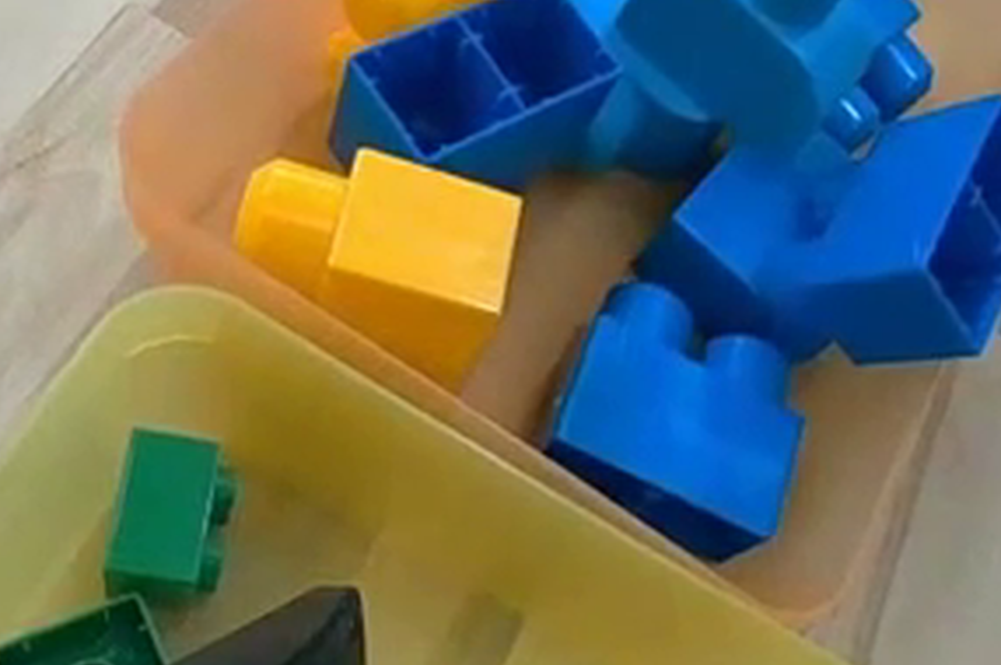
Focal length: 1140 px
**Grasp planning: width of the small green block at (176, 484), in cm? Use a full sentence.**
The true width of the small green block at (176, 484) is 2.0 cm.

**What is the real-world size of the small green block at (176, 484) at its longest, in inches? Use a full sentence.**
From one end to the other, the small green block at (176, 484) is roughly 1.3 in.

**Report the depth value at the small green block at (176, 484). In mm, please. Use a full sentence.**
The camera sees the small green block at (176, 484) at a depth of 241 mm.

